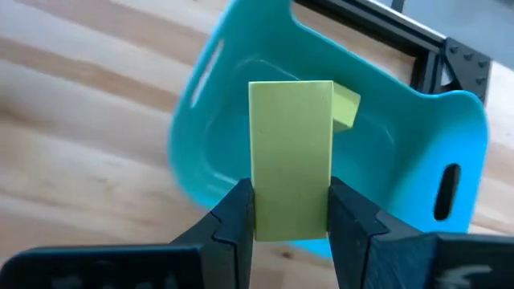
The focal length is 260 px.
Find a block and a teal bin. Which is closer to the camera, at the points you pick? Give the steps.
Block: pixel (291, 132), depth ≈ 9.1 cm
Teal bin: pixel (414, 141), depth ≈ 23.8 cm
Depths: 9.1 < 23.8
Closer to the camera: block
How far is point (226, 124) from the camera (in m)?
0.22
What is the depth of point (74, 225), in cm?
18.8
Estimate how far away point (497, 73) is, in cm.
30.2
